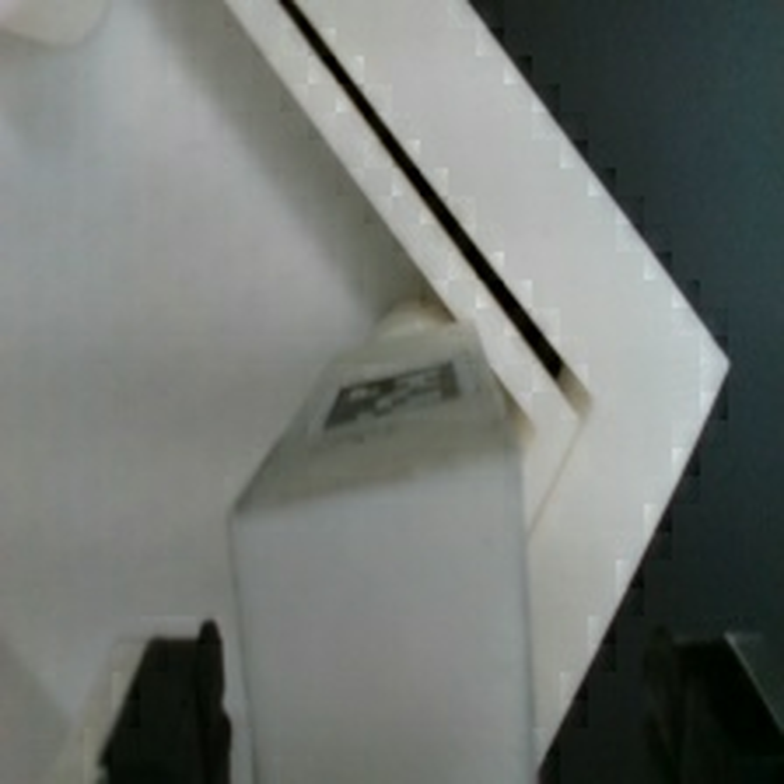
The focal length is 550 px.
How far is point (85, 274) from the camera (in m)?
0.150
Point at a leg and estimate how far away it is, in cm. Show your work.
Position in the image: (393, 526)
Edges: (236, 558), (523, 545)
Span in the image = √((523 − 236)² + (558 − 545)²) = 287 px
Actual span ≈ 3.0 cm
Depth = focal length × actual span / span in the image = 550 × 3.0 / 287 = 5.7 cm
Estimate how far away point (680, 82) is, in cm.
13.7
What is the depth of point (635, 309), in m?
0.114
